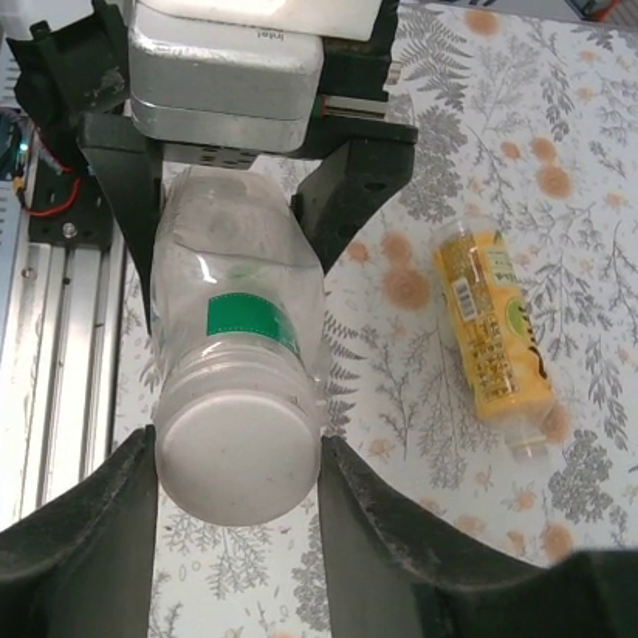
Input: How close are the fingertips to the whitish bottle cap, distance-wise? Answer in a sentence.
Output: Distance from the claw tips to the whitish bottle cap is estimated at 10 millimeters.
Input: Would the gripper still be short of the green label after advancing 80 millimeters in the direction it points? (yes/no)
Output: no
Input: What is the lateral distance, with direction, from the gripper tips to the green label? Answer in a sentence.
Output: The left-right offset of the green label with respect to the end effector is 2 millimeters right.
